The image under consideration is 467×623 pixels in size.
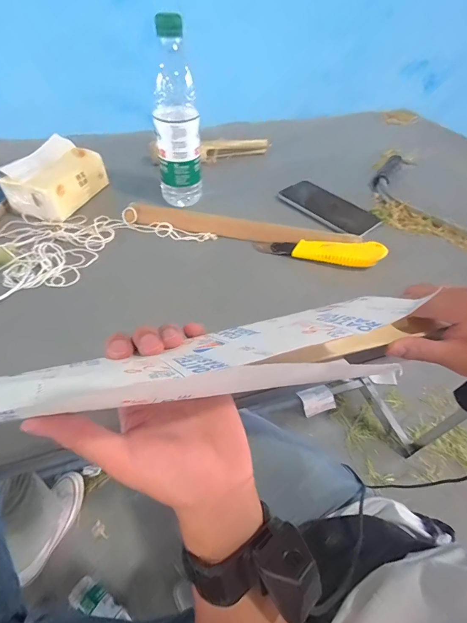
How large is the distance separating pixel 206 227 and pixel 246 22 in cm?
177.0

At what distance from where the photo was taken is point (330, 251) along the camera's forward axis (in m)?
0.45

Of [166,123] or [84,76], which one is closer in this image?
[166,123]

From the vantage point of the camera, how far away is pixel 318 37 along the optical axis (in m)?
1.61

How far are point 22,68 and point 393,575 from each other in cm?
136.0

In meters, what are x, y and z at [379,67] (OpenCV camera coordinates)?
(0.662, -1.107, 1.558)

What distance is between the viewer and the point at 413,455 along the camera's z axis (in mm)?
1094

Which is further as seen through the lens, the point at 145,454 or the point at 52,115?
the point at 52,115

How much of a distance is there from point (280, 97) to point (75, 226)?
187.4cm

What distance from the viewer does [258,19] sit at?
165.6 cm

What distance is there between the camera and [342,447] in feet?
3.64

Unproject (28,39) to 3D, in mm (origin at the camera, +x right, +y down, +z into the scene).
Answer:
(-561, -740, 916)

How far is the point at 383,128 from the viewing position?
82.0 cm

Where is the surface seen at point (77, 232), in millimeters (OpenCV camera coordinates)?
(-224, -112, 471)

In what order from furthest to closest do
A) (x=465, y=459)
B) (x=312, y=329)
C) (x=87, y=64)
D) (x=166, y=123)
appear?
1. (x=465, y=459)
2. (x=87, y=64)
3. (x=166, y=123)
4. (x=312, y=329)

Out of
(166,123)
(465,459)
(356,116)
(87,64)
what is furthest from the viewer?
(465,459)

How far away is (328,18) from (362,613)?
2016mm

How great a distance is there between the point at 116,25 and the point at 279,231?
886mm

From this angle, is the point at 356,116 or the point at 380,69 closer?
the point at 356,116

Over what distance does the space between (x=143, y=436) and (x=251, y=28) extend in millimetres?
2118

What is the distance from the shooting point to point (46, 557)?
0.82 m

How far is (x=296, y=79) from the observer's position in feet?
5.94

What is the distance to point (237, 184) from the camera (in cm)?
73.2
